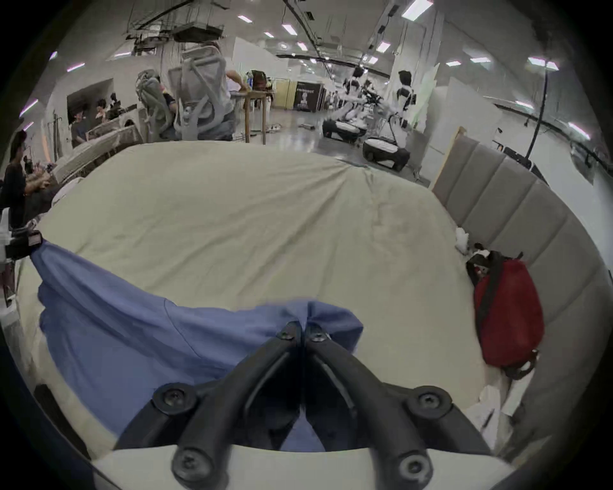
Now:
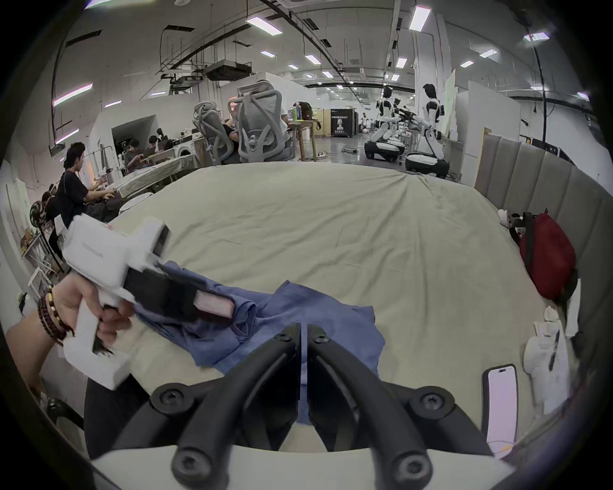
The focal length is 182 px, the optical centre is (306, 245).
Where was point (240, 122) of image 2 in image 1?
[178, 91]
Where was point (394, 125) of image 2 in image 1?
[359, 106]
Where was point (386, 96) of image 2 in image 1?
[356, 75]
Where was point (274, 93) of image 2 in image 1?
[217, 60]
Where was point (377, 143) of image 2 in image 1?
[337, 122]
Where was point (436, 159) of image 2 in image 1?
[396, 147]
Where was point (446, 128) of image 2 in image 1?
[414, 118]
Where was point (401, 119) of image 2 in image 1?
[368, 101]
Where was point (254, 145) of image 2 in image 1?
[188, 118]
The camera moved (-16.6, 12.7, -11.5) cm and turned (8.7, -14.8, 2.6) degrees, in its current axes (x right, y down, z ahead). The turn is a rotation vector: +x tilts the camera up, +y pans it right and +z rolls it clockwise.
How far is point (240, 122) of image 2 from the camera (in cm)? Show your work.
In image 1: (178, 91)
Lens distortion: too large to triangulate
Depth by eye: about 127.7 cm
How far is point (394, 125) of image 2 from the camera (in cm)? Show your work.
In image 1: (359, 106)
Lens distortion: too large to triangulate
Depth by eye: about 280.5 cm
